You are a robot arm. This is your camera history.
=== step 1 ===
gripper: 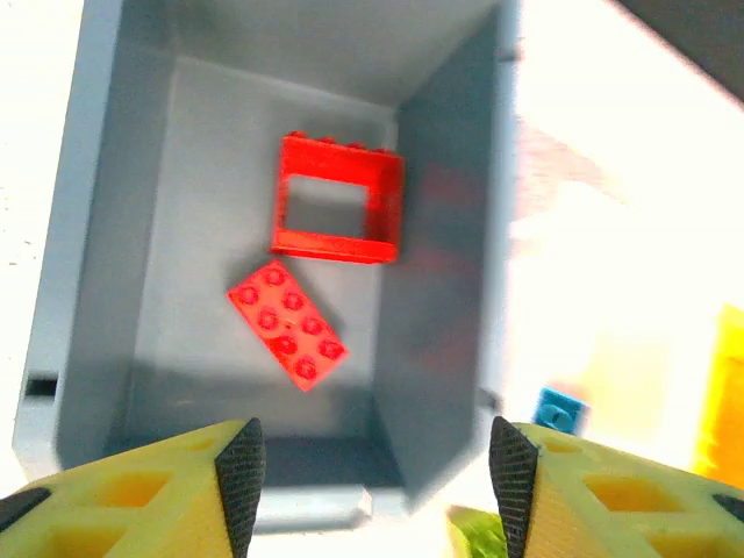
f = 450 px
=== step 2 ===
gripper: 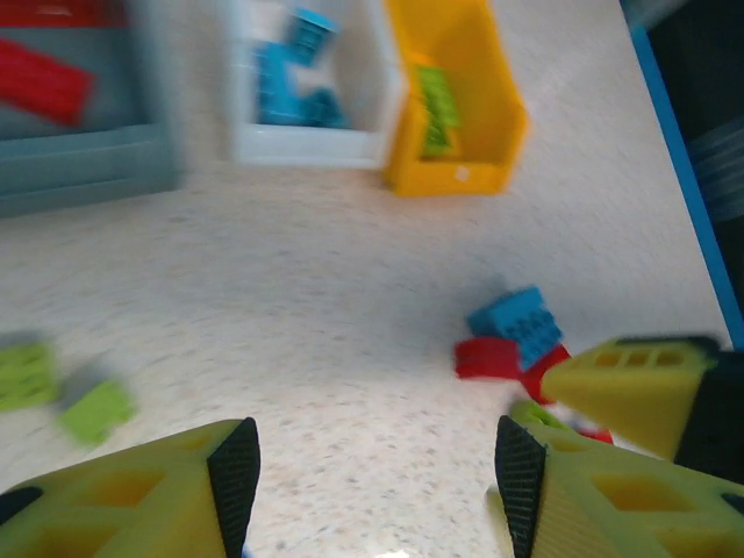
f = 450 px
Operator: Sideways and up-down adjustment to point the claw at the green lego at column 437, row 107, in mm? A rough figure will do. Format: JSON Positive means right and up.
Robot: {"right_mm": 53, "up_mm": 23}
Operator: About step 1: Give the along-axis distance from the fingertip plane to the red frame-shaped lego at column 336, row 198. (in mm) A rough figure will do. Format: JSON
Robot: {"answer_mm": 191}
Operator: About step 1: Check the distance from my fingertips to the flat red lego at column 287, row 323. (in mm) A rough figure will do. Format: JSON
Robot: {"answer_mm": 148}
